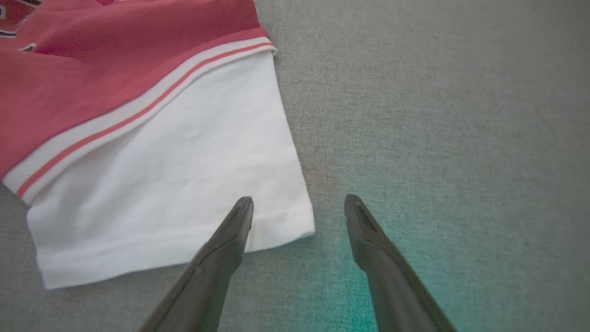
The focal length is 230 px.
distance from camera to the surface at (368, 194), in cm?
11.9 cm.
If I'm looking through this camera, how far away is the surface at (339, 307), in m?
0.103 m.
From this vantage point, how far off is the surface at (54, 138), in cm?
11.1 cm.
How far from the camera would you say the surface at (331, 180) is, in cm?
12.2 cm.
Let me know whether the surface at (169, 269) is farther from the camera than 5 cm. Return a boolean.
True
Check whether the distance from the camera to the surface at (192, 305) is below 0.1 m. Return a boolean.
True
